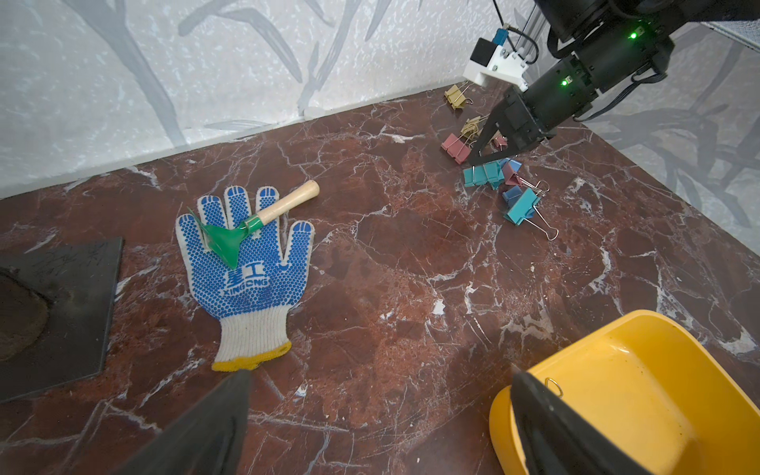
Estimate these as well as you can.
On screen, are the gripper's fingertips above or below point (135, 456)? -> Above.
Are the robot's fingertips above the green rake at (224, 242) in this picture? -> No.
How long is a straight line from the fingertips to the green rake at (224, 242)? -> Approximately 289 millimetres.
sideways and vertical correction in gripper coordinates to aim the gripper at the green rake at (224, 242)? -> Left 182 millimetres and down 62 millimetres.
